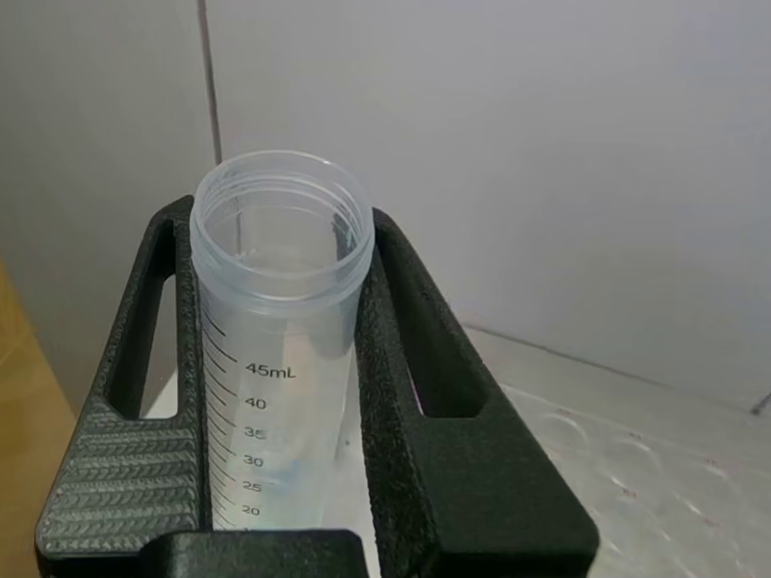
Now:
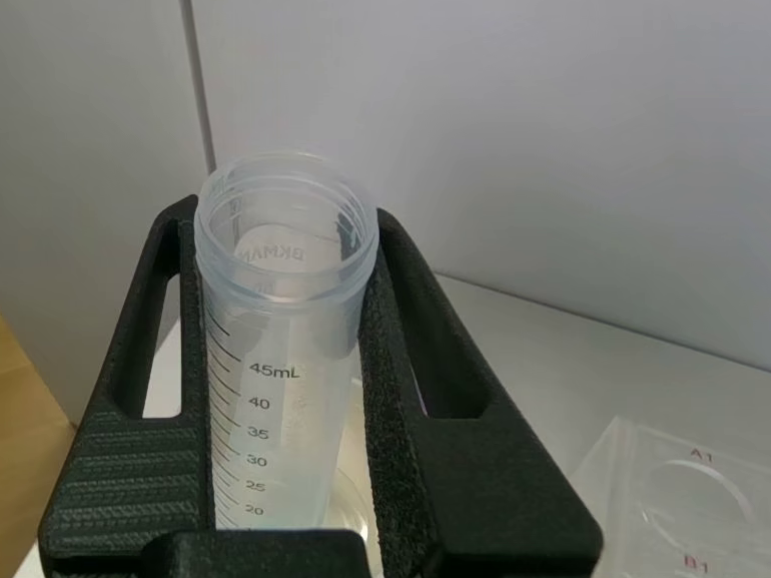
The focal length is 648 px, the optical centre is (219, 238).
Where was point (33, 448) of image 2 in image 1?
[54, 460]
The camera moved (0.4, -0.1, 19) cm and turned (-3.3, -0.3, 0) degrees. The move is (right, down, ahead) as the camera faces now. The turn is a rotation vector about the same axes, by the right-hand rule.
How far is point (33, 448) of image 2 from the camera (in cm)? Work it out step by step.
Same point in image 1: (54, 460)
Lens distortion: small
Corrected for the turn = (54, 460) rotated by (3.3, 0.3, 0) degrees = (60, 419)
Shift in y = 419 - 448 = -29 px
Pixels from centre = 419 - 238 = 181 px
Depth = (focal length * move down - pixels from centre * move ahead) / shift = (648 * (-0.1) - 181 * 19) / (-29) = (-64.8 - 3439) / (-29) = -3503.8 / (-29) = 120.8 cm
